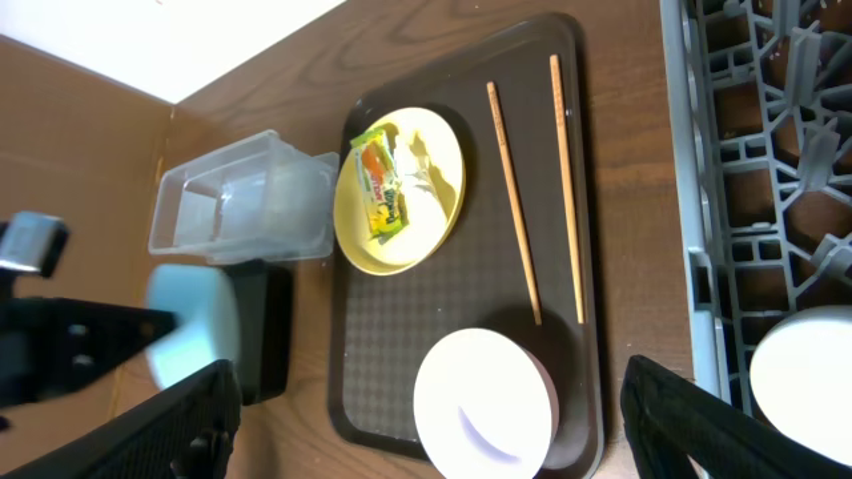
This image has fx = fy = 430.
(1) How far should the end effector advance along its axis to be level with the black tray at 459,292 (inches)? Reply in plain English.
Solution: Measured along the approach axis, the fingertips are short of the black tray at 459,292 by 11.0 in.
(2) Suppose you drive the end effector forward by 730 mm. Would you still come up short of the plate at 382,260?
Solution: nope
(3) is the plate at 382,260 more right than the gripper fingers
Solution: nope
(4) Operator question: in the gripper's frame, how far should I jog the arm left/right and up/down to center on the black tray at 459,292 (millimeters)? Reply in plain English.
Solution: To center the black tray at 459,292 on the tool axis, the gripper moves 34 mm right and 145 mm down.
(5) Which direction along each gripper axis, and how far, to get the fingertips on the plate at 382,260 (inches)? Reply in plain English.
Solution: In the end effector's own frame, reaching the plate at 382,260 takes a move of 1.8 in left, 5.9 in down and 13.8 in forward.
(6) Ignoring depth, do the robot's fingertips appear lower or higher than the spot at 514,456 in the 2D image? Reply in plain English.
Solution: In the 2D image, the robot's fingertips appear higher than the spot at 514,456.
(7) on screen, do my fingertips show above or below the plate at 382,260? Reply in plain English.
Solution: In the picture, the fingertips are below the plate at 382,260.
